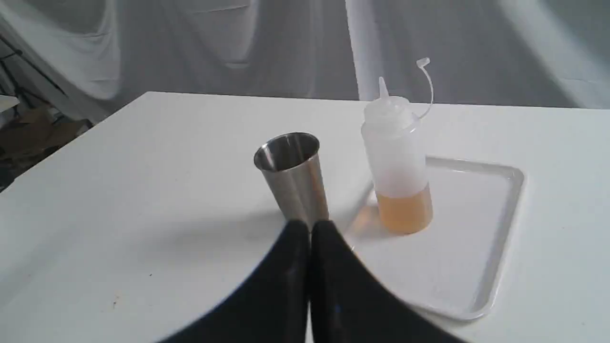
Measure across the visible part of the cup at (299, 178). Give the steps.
True span ≈ 7.2 cm
Endpoints: (273, 194), (320, 167)
Apparent span = √((320 − 273)² + (194 − 167)²) = 54 px
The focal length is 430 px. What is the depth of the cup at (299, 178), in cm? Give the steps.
Distance = focal length × true span / apparent span = 430 × 7.2 / 54 = 57.3 cm
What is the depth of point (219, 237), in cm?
64.4
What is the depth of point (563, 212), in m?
0.549
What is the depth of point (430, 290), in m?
0.493
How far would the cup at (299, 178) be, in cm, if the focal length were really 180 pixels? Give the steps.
Distance = focal length × true span / apparent span = 180 × 7.2 / 54 = 24.0 cm
